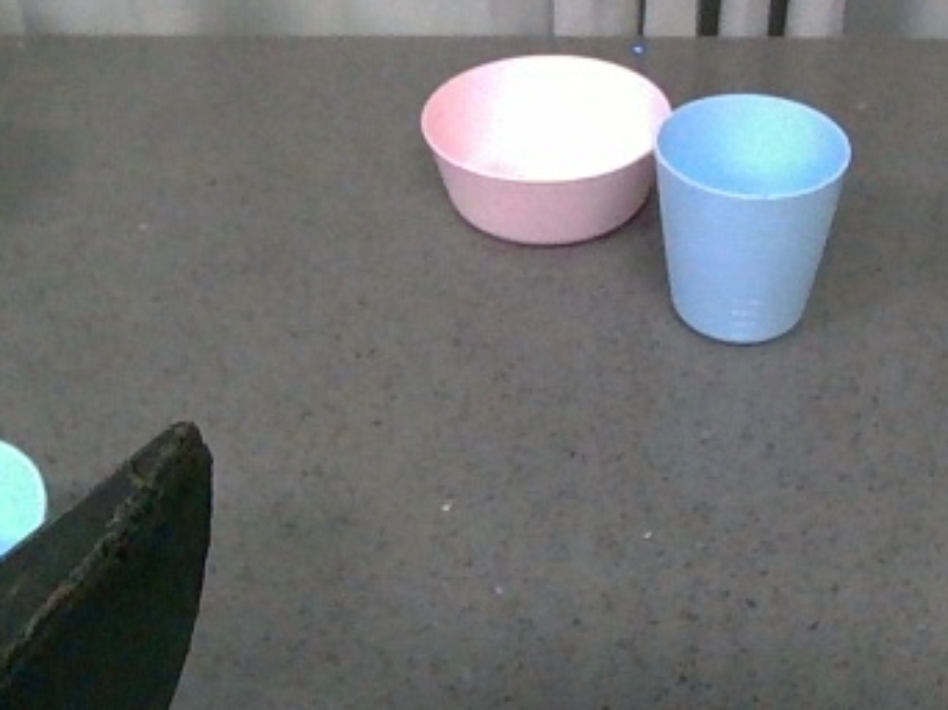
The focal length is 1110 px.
Estimate the left/right move needed to align the gripper with the blue cup @ 752,167.
=> 2.7 in right
if the hand moves 10 in straight ahead, does it still fall short of the blue cup @ 752,167
=> yep
